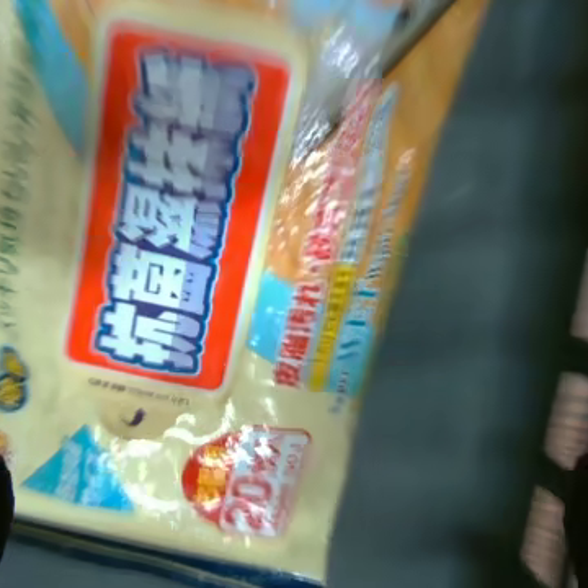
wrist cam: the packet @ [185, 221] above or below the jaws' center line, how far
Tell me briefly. Should be 1.2 inches up.
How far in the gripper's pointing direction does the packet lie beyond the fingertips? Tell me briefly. 2.3 inches from the fingertips.
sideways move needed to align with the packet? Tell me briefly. About 0.9 inches left, I think.
